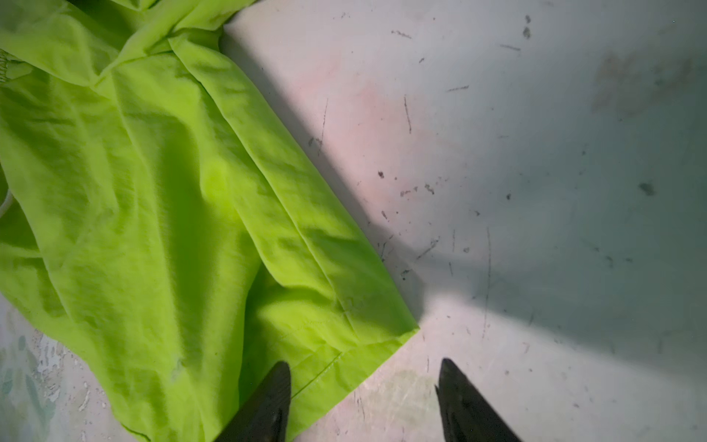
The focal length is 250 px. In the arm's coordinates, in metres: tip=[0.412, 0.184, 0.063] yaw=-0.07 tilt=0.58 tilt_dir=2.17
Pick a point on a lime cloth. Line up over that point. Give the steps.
Lime cloth: pixel (187, 256)
Spot straight below the gripper: (378, 338)
Gap right in the picture ~ -0.116 m
Gap up in the picture ~ 0.033 m
Picture right, in the arm's axes = (cos(yaw), sin(yaw)) = (cos(-0.07), sin(-0.07)) = (0.998, -0.070)
Picture up, in the arm's axes = (-sin(yaw), cos(yaw)) = (0.070, 0.998)
Move = gap right * picture right + gap up * picture up = -0.116 * (0.998, -0.070) + 0.033 * (0.070, 0.998) = (-0.113, 0.041) m
Goal = tip + move = (0.412, 0.184) + (-0.113, 0.041) = (0.299, 0.225) m
Distance to move = sqrt((-0.113)**2 + 0.041**2) = 0.120 m
Lined up already (within 0.02 m)? 0.120 >= 0.02, so no
